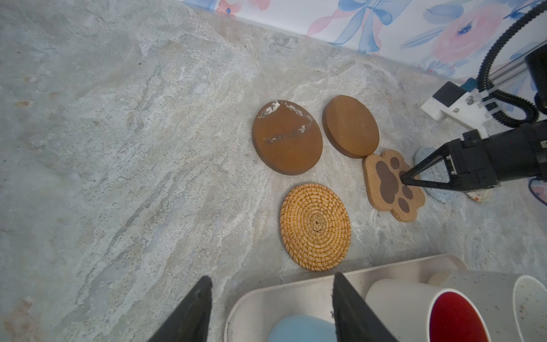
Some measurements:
the scuffed brown disc at column 287, row 139 physical width - 11 centimetres
which farther the paw coaster at column 392, row 196 vs the tray at column 265, row 305 - The paw coaster
line length the tray at column 265, row 305 to the paw coaster at column 392, row 196 - 25 centimetres
